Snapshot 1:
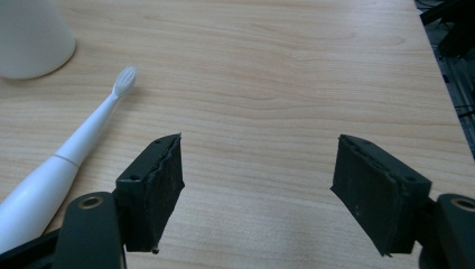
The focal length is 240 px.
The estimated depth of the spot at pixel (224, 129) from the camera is 173 millimetres.
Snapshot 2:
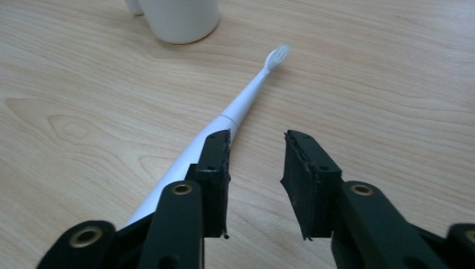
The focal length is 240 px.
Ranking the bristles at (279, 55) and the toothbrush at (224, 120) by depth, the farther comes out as the bristles.
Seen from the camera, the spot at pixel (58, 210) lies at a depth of 160 millimetres.
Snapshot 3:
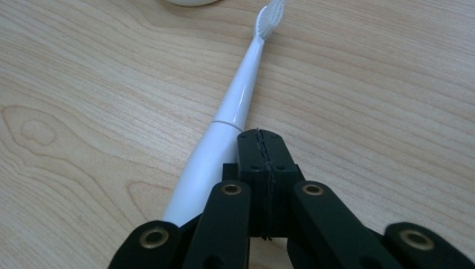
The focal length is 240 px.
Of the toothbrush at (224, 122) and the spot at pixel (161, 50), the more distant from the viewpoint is the spot at pixel (161, 50).
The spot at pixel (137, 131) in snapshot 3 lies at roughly 131 millimetres from the camera.
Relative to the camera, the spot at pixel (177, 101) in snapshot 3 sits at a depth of 137 millimetres.
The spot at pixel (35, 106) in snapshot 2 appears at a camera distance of 215 millimetres.
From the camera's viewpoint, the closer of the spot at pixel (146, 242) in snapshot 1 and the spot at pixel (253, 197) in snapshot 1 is the spot at pixel (146, 242) in snapshot 1.
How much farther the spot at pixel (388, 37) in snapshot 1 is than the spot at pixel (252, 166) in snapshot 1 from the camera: 68 millimetres.
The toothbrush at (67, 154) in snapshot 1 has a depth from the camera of 149 millimetres.
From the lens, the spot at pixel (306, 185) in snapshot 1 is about 147 millimetres away.
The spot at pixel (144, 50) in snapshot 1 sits 227 millimetres from the camera.
